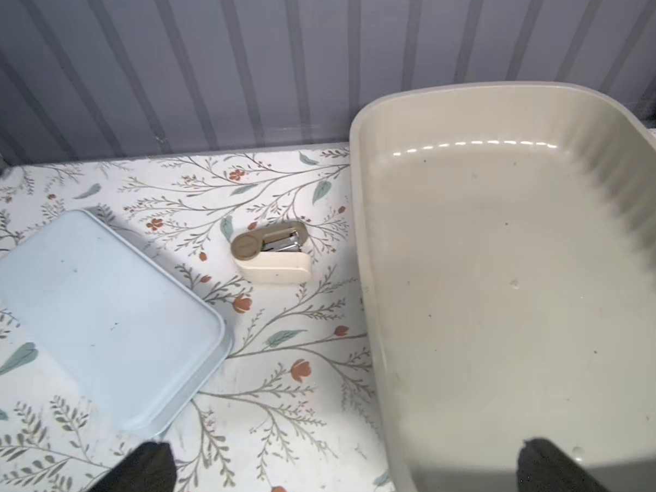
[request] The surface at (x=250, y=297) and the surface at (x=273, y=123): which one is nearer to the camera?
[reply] the surface at (x=250, y=297)
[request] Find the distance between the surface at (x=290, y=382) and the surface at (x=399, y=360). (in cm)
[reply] 8.2 cm
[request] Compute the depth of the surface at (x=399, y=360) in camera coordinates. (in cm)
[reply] 27.3 cm
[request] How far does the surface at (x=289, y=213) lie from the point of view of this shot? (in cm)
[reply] 36.4 cm
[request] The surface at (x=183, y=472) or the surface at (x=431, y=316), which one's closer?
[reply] the surface at (x=183, y=472)
